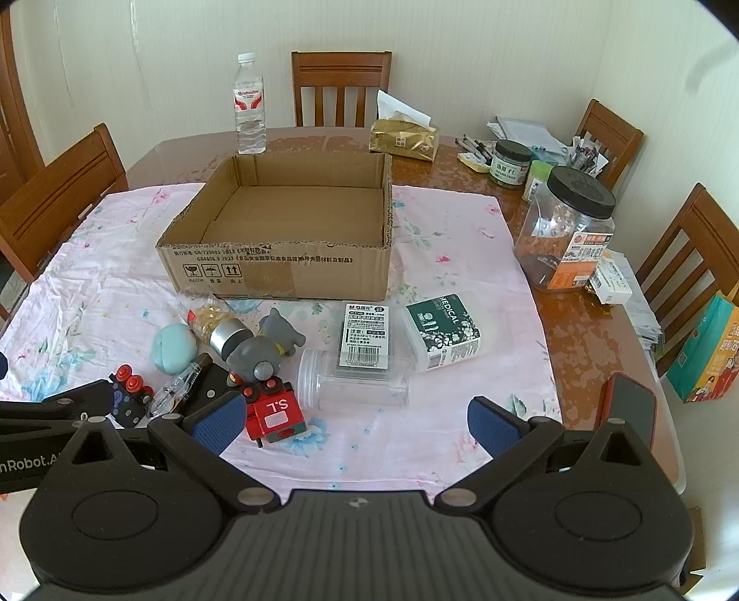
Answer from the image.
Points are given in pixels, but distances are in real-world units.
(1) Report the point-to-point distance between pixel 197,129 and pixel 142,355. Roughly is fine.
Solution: around 1410 mm
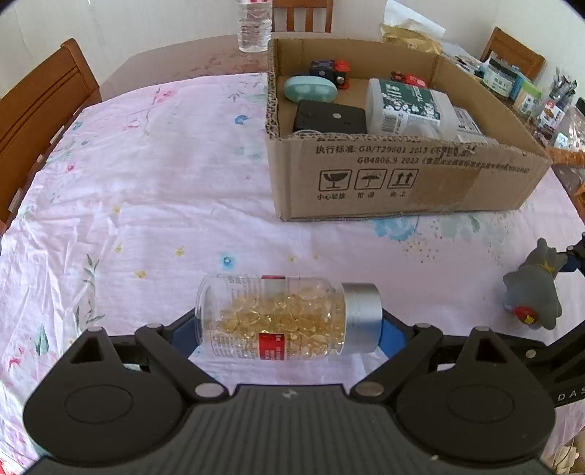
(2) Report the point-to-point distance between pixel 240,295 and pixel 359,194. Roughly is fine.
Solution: around 106 mm
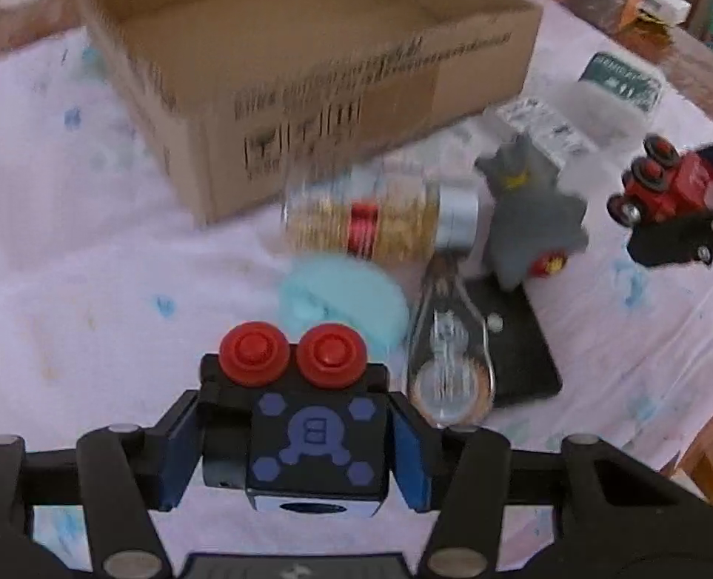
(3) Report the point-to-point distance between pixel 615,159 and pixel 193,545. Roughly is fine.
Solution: around 340 mm
